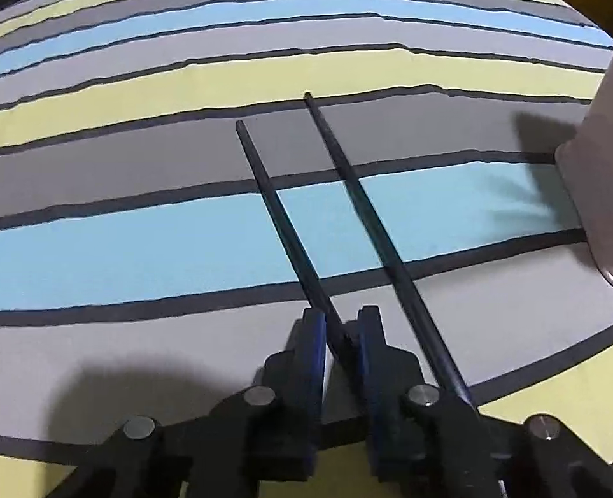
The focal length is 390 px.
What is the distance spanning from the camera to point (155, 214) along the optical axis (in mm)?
155

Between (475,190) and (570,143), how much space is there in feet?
0.25

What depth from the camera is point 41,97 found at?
201 millimetres

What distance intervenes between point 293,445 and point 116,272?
0.10 m

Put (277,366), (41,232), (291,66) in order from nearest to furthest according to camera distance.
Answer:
(277,366) < (41,232) < (291,66)

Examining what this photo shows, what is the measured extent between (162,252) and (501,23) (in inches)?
13.18

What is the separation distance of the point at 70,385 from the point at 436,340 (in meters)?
0.13

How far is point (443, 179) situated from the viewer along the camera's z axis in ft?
0.55

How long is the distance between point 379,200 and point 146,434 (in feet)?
0.41

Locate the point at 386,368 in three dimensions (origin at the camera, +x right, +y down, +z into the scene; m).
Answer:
(0.019, 0.029, 0.091)

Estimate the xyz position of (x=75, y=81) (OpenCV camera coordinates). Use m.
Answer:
(-0.156, -0.105, 0.209)

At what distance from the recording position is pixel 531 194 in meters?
0.17

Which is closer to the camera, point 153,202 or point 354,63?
point 153,202

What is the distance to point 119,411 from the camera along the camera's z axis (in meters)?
0.11

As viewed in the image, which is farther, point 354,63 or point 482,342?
point 354,63

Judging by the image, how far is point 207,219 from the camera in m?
0.15

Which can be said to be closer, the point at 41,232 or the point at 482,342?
the point at 482,342

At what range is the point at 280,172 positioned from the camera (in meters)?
0.17

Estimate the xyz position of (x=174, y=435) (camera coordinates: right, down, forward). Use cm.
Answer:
(-2.9, 4.0, 7.5)

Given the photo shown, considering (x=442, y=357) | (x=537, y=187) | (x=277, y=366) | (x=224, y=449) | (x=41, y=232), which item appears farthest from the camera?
(x=537, y=187)

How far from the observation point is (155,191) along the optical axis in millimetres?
162

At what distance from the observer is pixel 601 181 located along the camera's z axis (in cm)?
14.7

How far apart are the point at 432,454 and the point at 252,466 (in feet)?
0.12
